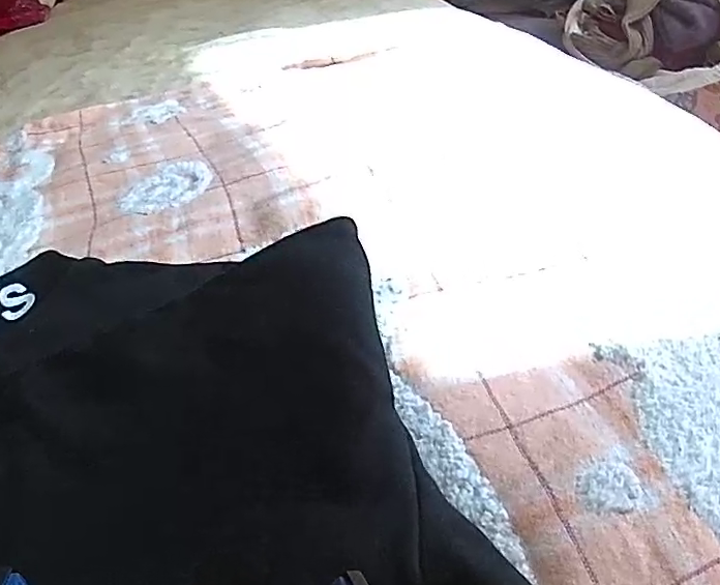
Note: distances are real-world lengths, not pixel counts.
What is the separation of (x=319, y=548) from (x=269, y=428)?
0.152 ft

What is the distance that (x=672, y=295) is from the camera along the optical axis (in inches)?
10.25

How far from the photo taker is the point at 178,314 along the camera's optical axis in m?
0.241

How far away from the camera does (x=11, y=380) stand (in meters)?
0.219

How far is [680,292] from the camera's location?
10.31 inches

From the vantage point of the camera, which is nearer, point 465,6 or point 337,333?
point 337,333

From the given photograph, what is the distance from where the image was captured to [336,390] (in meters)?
0.194

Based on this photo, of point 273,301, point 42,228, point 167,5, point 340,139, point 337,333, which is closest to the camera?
point 337,333

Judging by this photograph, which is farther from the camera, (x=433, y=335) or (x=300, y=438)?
(x=433, y=335)

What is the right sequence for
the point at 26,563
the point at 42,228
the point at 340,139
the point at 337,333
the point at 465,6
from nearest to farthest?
1. the point at 26,563
2. the point at 337,333
3. the point at 42,228
4. the point at 340,139
5. the point at 465,6

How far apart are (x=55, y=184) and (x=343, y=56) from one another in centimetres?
30.3

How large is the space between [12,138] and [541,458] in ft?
1.669

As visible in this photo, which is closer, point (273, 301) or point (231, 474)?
point (231, 474)

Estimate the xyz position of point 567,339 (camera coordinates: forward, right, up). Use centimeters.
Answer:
(24.1, 8.2, -1.5)

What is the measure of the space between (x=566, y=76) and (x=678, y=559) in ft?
1.449

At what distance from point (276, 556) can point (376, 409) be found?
5.3cm

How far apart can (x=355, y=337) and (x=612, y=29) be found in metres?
1.335

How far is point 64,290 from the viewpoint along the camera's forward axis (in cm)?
26.3

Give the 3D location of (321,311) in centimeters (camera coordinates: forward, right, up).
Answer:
(22.2, -1.4, -0.7)

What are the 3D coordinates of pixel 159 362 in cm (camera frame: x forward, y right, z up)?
(22.2, -7.2, -2.5)

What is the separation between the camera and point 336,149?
0.395 m

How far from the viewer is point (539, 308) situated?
0.257 meters

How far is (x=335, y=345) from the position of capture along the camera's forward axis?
208 mm
